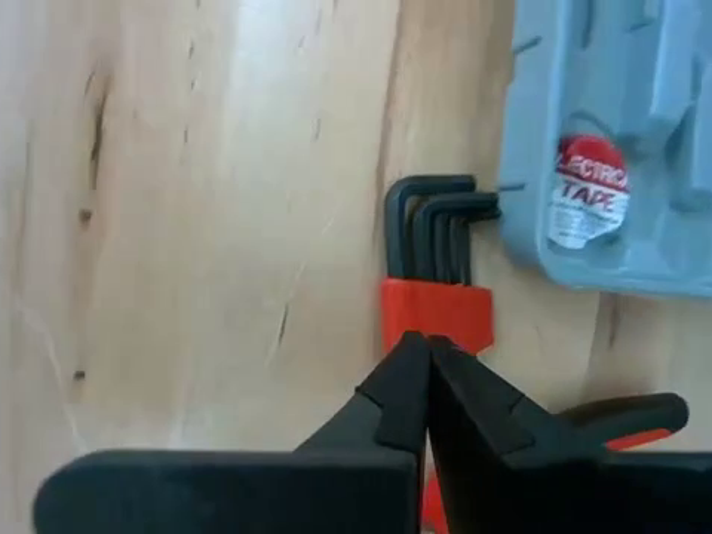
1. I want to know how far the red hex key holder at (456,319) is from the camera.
Seen from the camera, the red hex key holder at (456,319) lies at a depth of 13.5 cm.
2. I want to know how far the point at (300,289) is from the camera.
Seen from the camera, the point at (300,289) lies at a depth of 12.5 cm.
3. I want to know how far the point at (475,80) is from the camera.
Seen from the camera, the point at (475,80) lies at a depth of 13.9 cm.
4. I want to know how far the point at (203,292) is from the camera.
Seen from the camera, the point at (203,292) lies at a depth of 11.7 cm.
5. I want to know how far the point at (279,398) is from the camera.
Seen from the camera, the point at (279,398) lies at a depth of 12.6 cm.
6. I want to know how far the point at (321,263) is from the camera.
Seen from the camera, the point at (321,263) lies at a depth of 12.7 cm.
